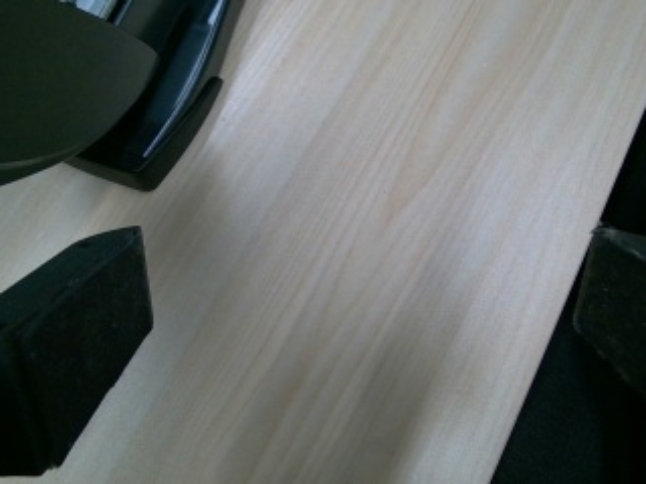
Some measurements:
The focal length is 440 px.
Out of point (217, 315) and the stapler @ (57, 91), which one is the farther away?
point (217, 315)

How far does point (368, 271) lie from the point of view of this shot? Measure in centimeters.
15.4 cm

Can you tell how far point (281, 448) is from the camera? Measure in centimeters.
14.1 cm

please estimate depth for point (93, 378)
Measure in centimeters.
7.4 cm

